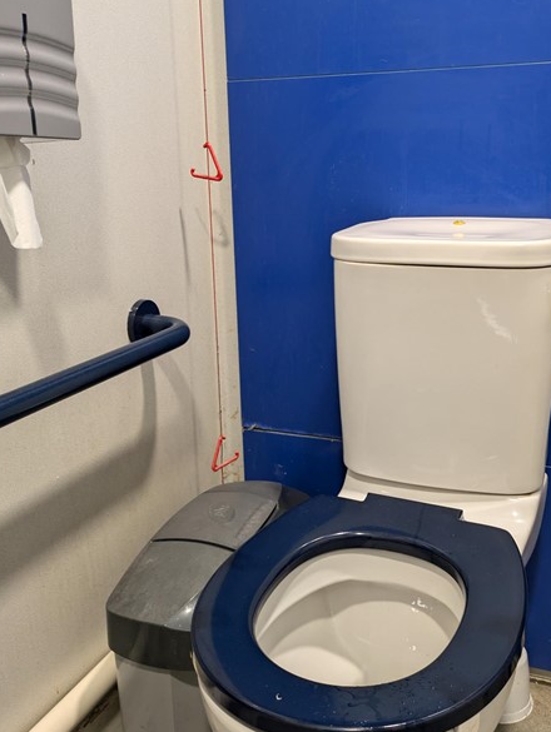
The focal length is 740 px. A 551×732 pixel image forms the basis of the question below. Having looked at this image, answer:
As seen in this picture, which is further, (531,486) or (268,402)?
(268,402)

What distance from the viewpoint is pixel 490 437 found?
1.15 meters

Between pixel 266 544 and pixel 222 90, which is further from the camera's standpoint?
pixel 222 90

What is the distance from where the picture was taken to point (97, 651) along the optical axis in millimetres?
1229

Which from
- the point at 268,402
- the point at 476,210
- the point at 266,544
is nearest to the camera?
the point at 266,544

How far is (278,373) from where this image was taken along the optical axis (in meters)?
1.49

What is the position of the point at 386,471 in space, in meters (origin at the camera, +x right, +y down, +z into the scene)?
(0.19, 0.18, 1.24)

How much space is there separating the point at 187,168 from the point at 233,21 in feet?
0.92

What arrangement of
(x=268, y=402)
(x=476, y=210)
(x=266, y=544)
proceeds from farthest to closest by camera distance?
(x=268, y=402) > (x=476, y=210) > (x=266, y=544)

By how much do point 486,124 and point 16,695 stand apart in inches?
44.6

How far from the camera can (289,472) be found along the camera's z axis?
5.05 ft

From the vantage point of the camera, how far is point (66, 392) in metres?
0.92

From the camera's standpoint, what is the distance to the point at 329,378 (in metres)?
1.44

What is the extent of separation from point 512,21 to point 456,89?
131mm

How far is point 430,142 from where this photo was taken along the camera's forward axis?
125cm

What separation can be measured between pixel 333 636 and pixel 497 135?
2.78ft

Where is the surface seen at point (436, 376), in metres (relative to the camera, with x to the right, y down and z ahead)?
(0.25, 0.02, 1.15)

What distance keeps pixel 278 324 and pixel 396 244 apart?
42 centimetres

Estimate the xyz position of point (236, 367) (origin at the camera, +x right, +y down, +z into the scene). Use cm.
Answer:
(-8, 0, 154)

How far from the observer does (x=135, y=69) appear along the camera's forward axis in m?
1.20

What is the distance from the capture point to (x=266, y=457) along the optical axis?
5.10 feet

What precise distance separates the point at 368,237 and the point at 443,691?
0.65 metres
